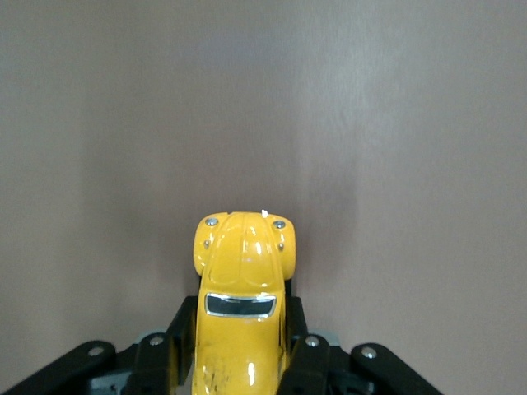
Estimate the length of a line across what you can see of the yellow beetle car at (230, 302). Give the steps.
True span: about 3.6 cm
Edge pixels: (198, 302), (285, 303)
Span in pixels = sqrt((285 - 198)^2 + (303 - 302)^2) = 87 px
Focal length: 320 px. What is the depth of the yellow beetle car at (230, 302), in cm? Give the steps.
Distance from the camera = focal length * true span / span in pixels = 320 * 3.6 / 87 = 13.2 cm
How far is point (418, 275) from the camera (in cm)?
15.2
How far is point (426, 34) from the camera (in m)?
0.148
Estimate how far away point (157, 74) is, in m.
0.155
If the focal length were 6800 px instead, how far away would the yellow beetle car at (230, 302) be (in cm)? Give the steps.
Distance from the camera = focal length * true span / span in pixels = 6800 * 3.6 / 87 = 281.4 cm
